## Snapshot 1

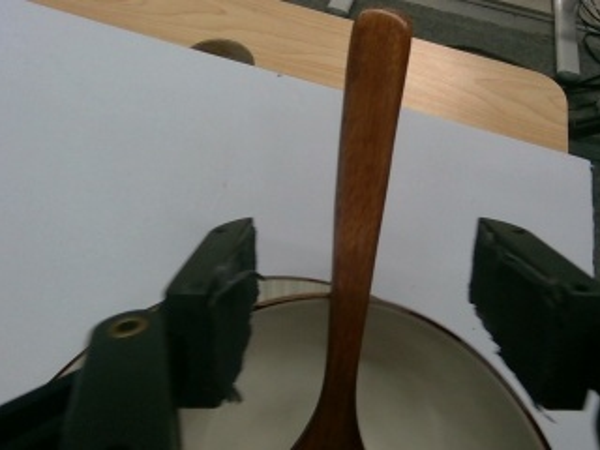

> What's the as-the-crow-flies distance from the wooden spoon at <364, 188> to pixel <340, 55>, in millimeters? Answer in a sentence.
It comes to 246 mm.
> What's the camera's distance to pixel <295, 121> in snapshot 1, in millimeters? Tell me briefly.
241 mm from the camera.
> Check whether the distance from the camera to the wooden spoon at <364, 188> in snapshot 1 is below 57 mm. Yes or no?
No.
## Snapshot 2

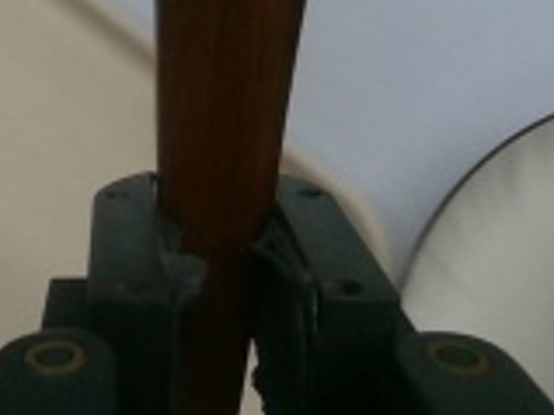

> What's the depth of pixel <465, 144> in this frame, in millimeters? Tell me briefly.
About 262 mm.
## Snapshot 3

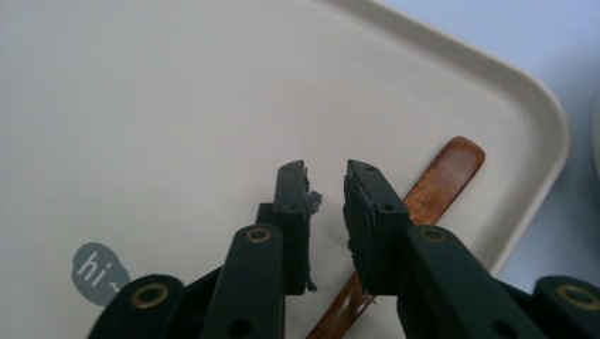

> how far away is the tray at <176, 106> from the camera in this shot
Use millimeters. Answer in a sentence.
That's 158 mm.
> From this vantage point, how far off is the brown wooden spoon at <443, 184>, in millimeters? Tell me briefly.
Roughly 122 mm.
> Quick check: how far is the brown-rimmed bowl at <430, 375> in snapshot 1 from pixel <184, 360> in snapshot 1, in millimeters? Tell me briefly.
About 78 mm.
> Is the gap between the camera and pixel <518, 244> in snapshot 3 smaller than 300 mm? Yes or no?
Yes.
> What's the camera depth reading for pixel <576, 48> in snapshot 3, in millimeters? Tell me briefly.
Somewhere near 154 mm.
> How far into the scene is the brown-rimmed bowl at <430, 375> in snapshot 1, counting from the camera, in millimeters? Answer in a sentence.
It's 119 mm away.
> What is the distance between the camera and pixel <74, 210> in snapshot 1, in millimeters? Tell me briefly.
Estimated at 208 mm.
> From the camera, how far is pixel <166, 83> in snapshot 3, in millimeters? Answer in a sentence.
I'd estimate 164 mm.
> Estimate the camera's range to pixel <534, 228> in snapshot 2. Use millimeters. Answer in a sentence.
The camera is 243 mm from pixel <534, 228> in snapshot 2.
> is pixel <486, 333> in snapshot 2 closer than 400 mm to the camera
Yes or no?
Yes.
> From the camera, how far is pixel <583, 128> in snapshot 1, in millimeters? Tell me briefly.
About 1040 mm from the camera.
